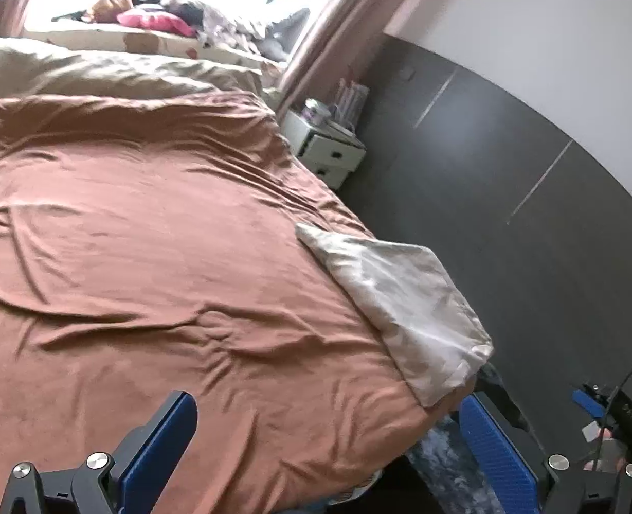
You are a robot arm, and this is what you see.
Taking depth into account, the spot at pixel (580, 300) and the spot at pixel (469, 148) are 91cm apart.
The range from the camera to the spot at pixel (410, 208) is 169cm.
Measured from the camera, the farther of the spot at pixel (502, 221) and the spot at pixel (580, 300) is the spot at pixel (502, 221).
